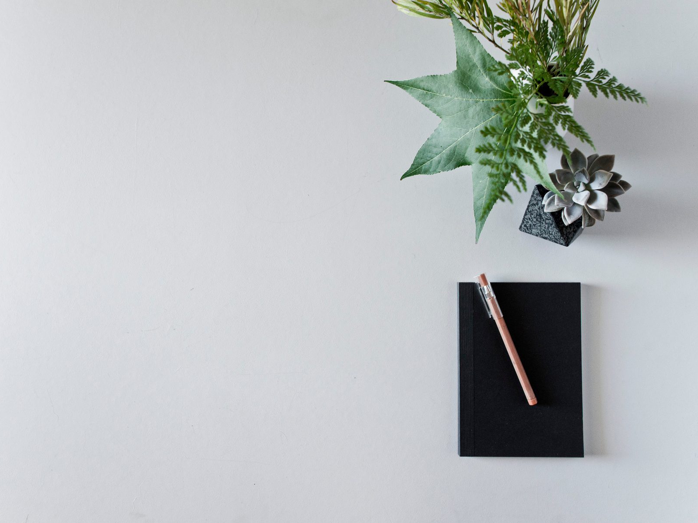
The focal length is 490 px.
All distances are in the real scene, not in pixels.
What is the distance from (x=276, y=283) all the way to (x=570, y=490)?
0.50 metres

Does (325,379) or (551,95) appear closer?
(551,95)

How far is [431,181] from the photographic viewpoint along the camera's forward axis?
709 mm

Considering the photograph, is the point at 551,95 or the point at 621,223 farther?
the point at 621,223

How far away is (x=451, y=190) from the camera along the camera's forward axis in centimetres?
71

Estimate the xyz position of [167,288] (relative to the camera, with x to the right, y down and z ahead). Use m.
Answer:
(-0.26, 0.04, 0.71)

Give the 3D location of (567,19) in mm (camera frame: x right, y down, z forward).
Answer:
(218, -243, 500)

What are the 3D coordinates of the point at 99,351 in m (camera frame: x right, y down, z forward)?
(-0.36, 0.13, 0.71)

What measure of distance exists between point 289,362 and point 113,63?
510mm

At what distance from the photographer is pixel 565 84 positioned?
1.73 feet

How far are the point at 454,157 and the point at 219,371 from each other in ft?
1.43

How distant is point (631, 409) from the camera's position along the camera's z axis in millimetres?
688

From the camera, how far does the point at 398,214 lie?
71 cm

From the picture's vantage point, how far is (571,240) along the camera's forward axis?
67 centimetres

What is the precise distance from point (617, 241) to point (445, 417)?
1.13 ft

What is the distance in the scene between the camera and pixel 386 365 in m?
0.70

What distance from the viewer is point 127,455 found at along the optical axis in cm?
70

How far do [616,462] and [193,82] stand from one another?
802mm

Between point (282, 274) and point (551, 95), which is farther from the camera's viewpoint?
point (282, 274)

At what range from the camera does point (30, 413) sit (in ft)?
2.32

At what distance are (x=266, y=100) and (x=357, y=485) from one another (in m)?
0.56
